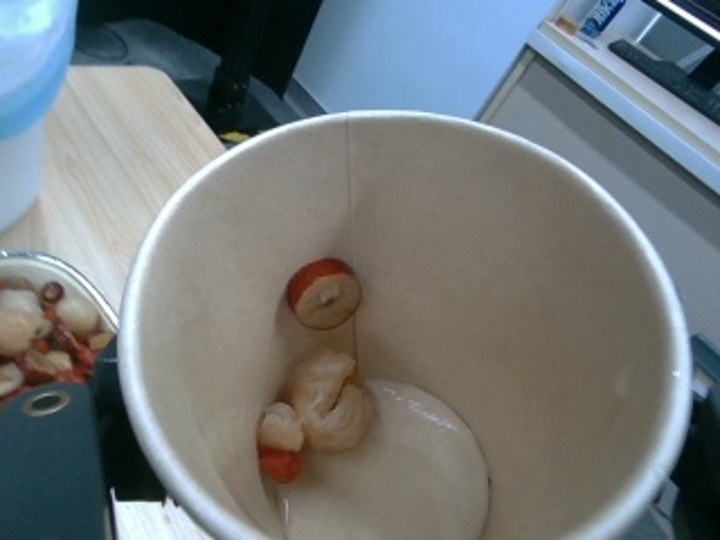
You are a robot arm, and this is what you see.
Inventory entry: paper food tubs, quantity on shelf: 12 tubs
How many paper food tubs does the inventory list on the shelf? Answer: The inventory lists 12 tubs on the shelf.
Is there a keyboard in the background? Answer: Yes, there is a dark keyboard on the surface at the upper right.
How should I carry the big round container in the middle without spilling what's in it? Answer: Keep it upright and hold it gently around the sides so it doesn't tip or get crushed.
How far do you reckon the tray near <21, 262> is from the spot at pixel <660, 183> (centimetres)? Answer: 132.4
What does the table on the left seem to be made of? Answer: Light wood or wood-look laminate
